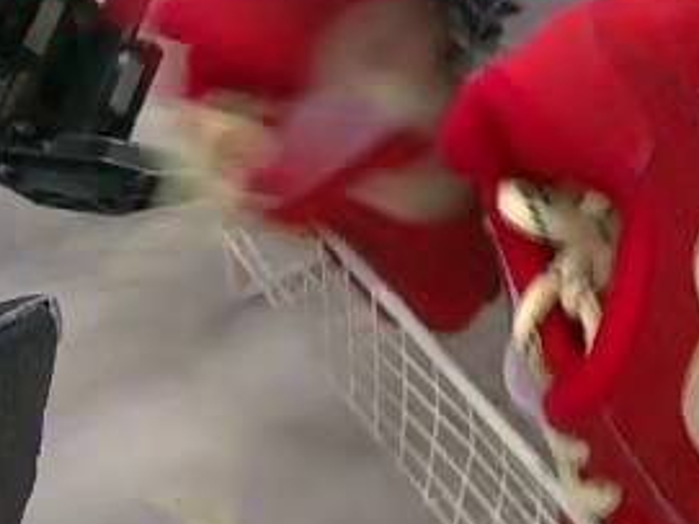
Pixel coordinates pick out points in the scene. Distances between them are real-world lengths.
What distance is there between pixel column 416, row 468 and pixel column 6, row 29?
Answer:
18.5 centimeters
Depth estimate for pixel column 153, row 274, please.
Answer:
38.9 centimeters
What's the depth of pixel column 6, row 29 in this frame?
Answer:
29.2 centimeters
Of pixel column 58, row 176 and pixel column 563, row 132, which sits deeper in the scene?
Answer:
Pixel column 58, row 176
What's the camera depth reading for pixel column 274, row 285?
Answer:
38.2 centimeters
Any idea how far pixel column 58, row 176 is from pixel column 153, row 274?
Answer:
9.7 centimeters
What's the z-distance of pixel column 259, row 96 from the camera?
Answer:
22.4 centimeters
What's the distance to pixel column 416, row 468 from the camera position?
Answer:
32.5 centimeters
